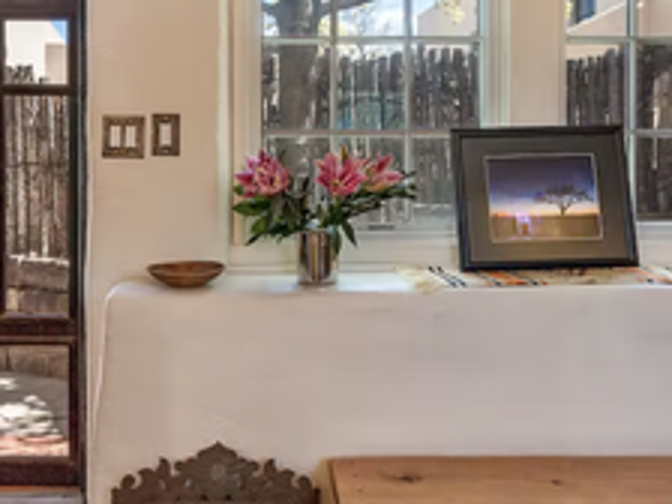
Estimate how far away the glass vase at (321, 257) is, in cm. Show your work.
Opposite edges: (319, 228), (319, 286)
Actual span ≈ 15.1 cm
Span in pixels = 286 - 228 = 58 px
Focal length ≈ 830 px
Depth = focal length × actual span / span in pixels = 830 × 15.1 / 58 = 216.1 cm
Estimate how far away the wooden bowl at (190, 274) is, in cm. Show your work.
Opposite edges: (146, 270), (223, 270)
Actual span ≈ 19.4 cm
Span in pixels = 223 - 146 = 77 px
Depth = focal length × actual span / span in pixels = 830 × 19.4 / 77 = 209.1 cm
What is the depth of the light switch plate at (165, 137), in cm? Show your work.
Opposite edges: (166, 113), (165, 156)
Actual span ≈ 11.7 cm
Span in pixels = √((166 - 165)² + (156 - 113)²) = 43 px
Depth = focal length × actual span / span in pixels = 830 × 11.7 / 43 = 225.8 cm
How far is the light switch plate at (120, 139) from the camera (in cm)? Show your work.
Opposite edges: (102, 137), (145, 137)
Actual span ≈ 11.6 cm
Span in pixels = 145 - 102 = 43 px
Depth = focal length × actual span / span in pixels = 830 × 11.6 / 43 = 223.9 cm
